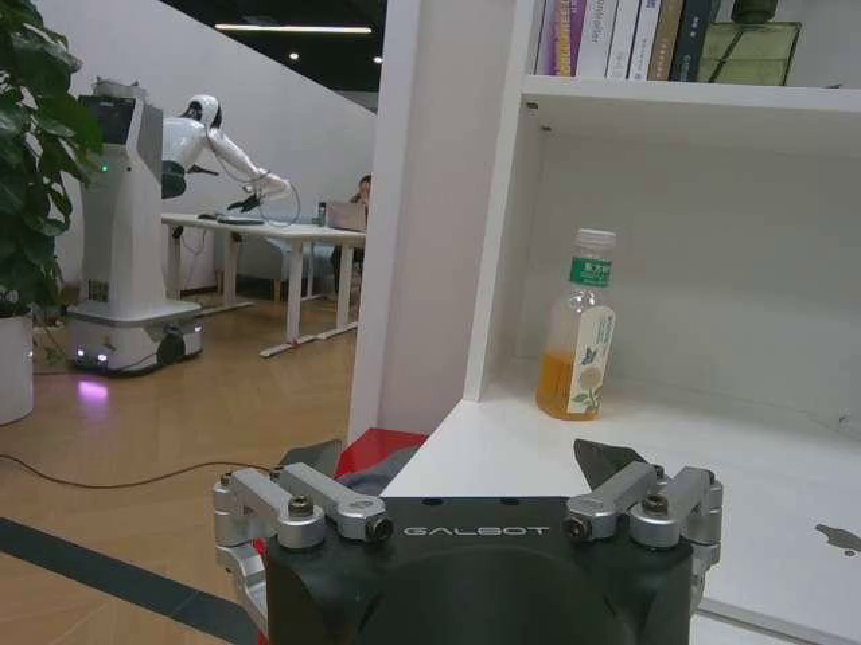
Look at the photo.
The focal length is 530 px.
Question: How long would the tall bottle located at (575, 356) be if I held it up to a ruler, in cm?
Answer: Approximately 20.1 cm.

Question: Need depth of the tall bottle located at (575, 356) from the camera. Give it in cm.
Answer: Somewhere near 55.3 cm.

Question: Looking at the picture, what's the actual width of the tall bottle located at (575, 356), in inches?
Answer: Just about 2.6 in.

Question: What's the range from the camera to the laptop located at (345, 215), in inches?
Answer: Its depth is about 173.7 in.

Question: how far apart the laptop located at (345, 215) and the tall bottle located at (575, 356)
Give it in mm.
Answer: Around 4077 mm.

